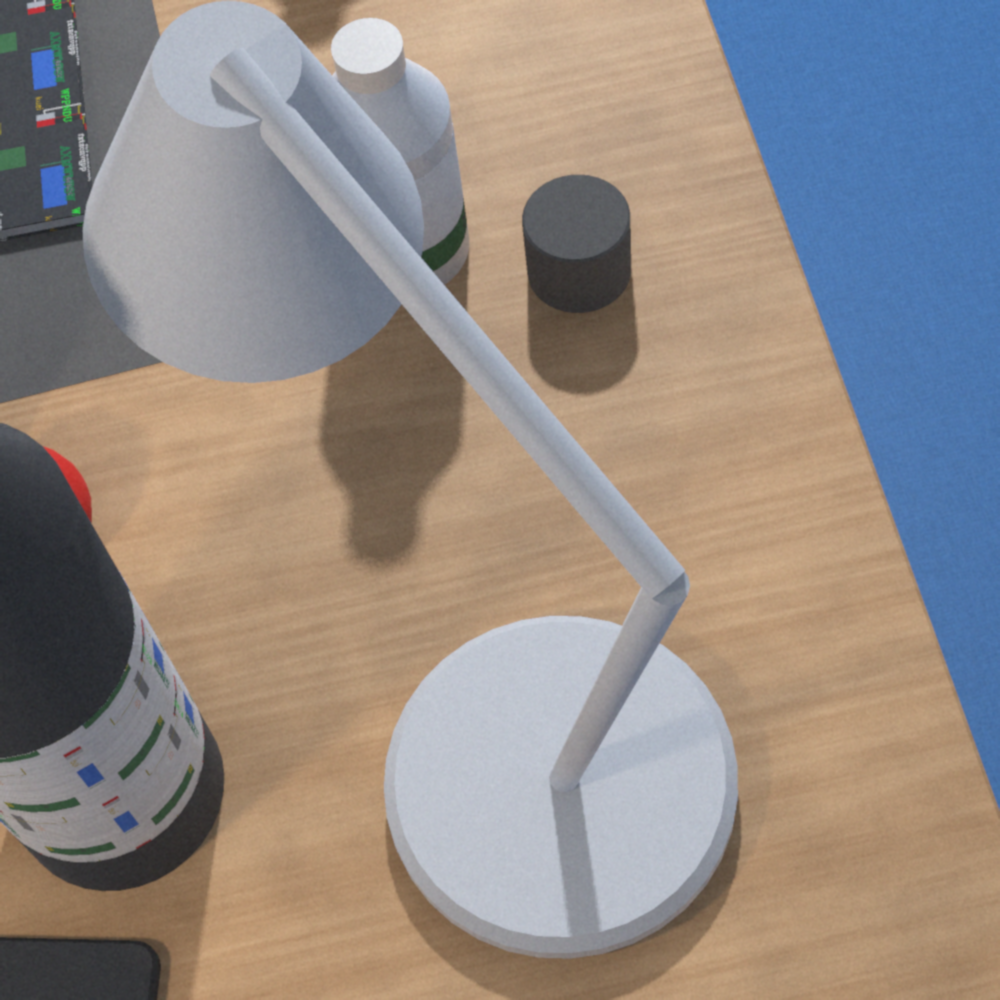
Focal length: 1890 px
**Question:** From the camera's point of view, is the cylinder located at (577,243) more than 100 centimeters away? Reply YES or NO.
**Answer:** NO

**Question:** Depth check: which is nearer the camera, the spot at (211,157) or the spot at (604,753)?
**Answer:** spot at (211,157)

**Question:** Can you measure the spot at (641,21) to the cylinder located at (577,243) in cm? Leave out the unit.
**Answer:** 17.7

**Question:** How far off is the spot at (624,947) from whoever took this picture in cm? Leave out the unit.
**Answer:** 74.5

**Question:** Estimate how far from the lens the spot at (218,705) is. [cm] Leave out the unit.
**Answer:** 80.6

